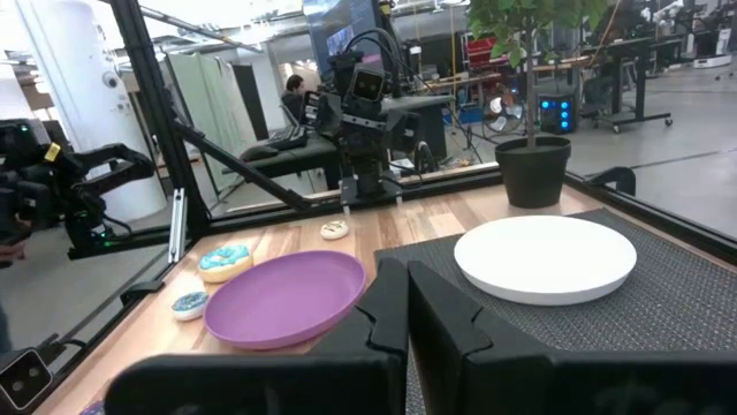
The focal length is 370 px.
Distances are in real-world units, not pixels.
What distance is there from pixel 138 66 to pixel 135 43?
0.123 feet

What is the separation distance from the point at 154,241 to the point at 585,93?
4264mm

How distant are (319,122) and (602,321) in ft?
1.40

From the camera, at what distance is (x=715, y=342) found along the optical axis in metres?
0.30

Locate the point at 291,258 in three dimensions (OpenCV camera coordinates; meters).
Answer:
(-0.115, 0.069, 0.538)

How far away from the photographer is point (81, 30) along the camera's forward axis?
2.64 metres

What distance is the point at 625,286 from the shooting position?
0.38 meters

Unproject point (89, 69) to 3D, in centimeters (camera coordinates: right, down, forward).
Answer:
(-205.8, -102.5, 269.3)

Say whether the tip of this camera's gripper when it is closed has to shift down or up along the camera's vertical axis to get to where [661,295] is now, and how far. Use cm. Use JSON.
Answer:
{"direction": "down", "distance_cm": 6.4}

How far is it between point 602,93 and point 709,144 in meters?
1.22

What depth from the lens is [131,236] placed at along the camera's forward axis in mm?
771

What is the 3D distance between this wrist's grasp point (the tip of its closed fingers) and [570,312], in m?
0.32

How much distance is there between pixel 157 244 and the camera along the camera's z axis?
760mm

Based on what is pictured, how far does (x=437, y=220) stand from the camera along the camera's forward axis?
2.091 ft

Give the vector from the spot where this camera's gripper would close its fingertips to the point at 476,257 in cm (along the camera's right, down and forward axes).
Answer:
(12.4, 4.2, 37.4)

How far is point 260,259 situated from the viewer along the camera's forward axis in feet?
2.01

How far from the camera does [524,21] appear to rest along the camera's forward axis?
1.789ft

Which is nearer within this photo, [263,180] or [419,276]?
[419,276]

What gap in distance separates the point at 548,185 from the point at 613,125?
3839mm

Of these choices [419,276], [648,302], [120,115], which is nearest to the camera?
[419,276]

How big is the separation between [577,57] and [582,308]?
4156 millimetres

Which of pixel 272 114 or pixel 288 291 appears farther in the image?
pixel 272 114

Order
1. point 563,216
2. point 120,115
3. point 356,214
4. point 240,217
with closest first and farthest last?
point 563,216
point 356,214
point 240,217
point 120,115

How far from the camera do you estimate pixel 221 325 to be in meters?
0.42

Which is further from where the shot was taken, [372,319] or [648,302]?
[648,302]

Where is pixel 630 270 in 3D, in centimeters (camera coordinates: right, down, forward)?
(25.8, 5.9, 37.0)

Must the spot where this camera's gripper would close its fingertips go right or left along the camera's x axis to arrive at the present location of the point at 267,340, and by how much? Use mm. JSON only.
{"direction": "left", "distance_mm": 111}
